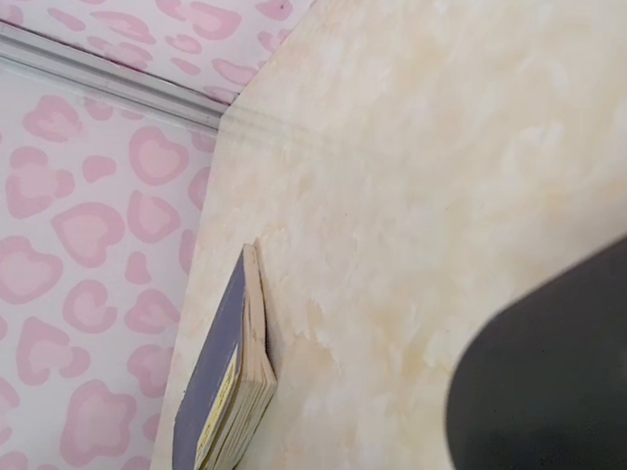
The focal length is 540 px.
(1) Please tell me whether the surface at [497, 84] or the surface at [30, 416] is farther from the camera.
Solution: surface at [30, 416]
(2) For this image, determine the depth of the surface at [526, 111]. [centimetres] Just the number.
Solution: 16.7
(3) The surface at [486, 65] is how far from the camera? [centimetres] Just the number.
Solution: 19.3
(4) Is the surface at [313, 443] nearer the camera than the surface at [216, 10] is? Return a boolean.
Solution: true
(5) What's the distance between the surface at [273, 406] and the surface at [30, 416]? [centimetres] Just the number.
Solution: 45.6
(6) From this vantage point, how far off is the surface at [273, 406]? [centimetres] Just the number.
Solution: 31.6
